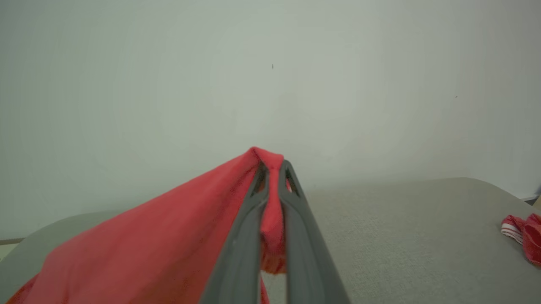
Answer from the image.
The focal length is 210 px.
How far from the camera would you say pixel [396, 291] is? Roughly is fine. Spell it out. two hundred forty-eight millimetres
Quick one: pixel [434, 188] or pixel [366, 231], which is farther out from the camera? pixel [434, 188]
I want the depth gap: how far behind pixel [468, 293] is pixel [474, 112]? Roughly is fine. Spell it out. three hundred fifty-eight millimetres
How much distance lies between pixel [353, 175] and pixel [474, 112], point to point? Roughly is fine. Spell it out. four hundred thirty-one millimetres
